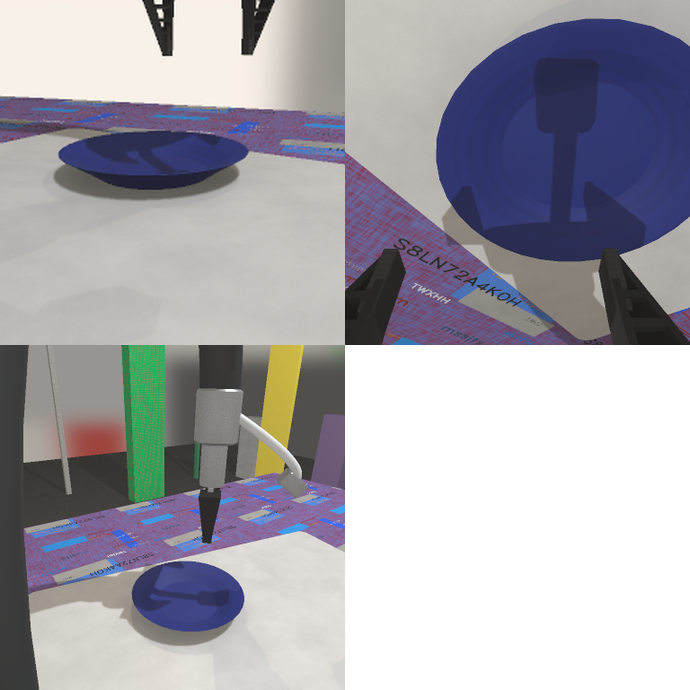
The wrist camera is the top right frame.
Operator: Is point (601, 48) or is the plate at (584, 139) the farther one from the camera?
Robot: The plate at (584, 139) is the farther one.
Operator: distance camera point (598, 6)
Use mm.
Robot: Depth: 183mm.
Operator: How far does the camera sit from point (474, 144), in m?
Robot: It's about 0.224m away.
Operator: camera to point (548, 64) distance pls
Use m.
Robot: 0.191m or so.
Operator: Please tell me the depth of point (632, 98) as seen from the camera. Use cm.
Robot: The depth is 21.1cm.
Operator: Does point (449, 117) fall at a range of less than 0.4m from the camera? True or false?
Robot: true
